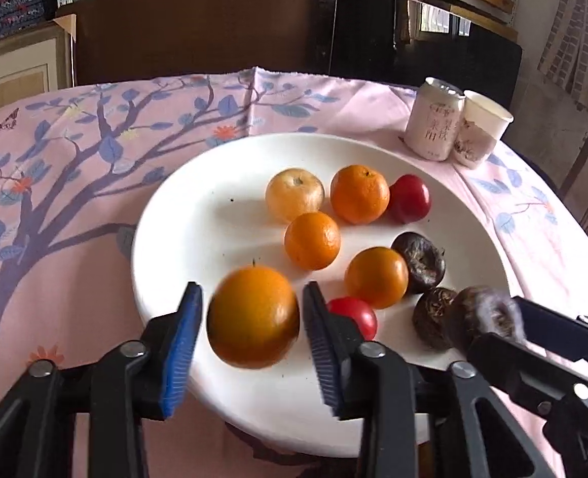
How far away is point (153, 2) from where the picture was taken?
690mm

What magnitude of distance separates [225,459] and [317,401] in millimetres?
55

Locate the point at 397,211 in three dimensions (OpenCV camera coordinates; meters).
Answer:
(0.082, -0.021, 0.238)

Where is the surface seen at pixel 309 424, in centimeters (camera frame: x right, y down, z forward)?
(1.0, 8.4, 12.4)

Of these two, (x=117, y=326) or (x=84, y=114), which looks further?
(x=84, y=114)

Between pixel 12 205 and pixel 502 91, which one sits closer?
pixel 12 205

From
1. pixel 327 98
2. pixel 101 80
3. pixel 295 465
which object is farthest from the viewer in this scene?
pixel 101 80

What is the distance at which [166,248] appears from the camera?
176mm

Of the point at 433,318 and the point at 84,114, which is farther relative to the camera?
the point at 84,114

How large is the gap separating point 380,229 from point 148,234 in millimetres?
170

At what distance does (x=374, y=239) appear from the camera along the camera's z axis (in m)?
0.23

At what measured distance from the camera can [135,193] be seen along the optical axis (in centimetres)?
23.6

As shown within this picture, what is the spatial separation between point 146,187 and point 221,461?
8.60 inches

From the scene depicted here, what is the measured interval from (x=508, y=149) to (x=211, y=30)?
0.89 m

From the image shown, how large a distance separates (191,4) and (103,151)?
0.80 m

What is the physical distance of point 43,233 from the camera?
0.616ft

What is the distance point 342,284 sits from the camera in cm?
20.2

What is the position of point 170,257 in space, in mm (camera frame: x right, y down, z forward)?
(-74, 12, 177)

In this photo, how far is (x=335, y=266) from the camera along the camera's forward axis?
0.693ft

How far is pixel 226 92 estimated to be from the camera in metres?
0.37

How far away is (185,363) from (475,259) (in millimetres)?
219

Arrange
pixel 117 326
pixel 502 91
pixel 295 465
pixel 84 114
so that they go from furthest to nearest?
pixel 502 91
pixel 84 114
pixel 117 326
pixel 295 465

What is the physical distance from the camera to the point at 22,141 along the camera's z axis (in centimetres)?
26.4
